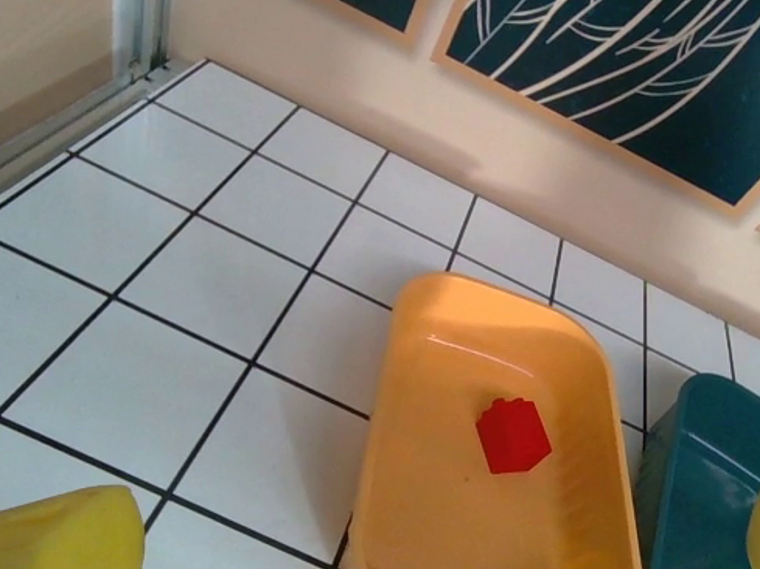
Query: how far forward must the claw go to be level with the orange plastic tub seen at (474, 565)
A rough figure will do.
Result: Roughly 19 cm ahead of the tips.
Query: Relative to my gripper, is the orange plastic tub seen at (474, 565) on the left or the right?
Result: Right, judging by the image.
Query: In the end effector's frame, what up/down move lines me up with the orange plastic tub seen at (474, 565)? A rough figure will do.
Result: It's 24 cm down in the gripper's frame.
